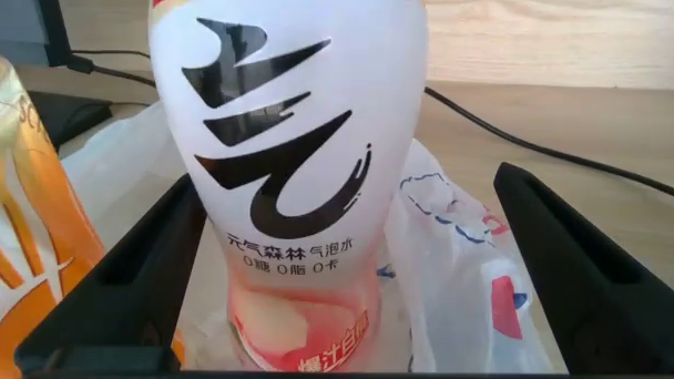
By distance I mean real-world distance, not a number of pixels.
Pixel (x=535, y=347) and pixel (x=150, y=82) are 51 centimeters apart.
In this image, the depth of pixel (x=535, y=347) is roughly 17 centimeters.
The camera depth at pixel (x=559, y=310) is 9 centimeters.
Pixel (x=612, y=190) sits 27 centimeters from the camera.
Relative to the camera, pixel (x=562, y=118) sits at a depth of 35 centimeters.
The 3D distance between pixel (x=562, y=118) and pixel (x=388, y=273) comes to 26 centimeters.
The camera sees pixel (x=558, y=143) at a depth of 32 centimeters.
